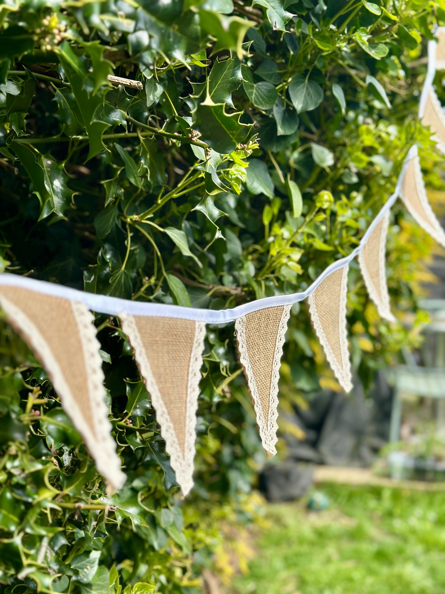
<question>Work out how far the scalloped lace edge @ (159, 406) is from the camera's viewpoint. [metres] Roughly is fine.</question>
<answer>Approximately 0.79 metres</answer>
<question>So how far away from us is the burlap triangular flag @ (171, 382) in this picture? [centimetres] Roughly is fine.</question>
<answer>Approximately 81 centimetres</answer>
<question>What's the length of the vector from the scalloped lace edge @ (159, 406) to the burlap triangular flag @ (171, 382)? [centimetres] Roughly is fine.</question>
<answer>Approximately 3 centimetres</answer>
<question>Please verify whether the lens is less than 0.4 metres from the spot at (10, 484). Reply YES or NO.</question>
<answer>NO</answer>
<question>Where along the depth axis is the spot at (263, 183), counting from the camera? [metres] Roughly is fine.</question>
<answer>Approximately 1.06 metres</answer>
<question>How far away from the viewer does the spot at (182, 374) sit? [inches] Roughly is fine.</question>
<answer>Approximately 32 inches</answer>
